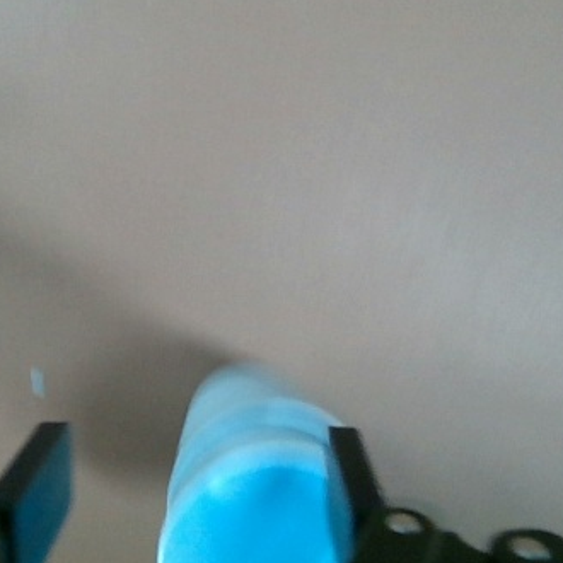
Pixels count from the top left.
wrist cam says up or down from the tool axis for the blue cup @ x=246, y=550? Down.
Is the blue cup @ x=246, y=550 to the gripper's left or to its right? Right.
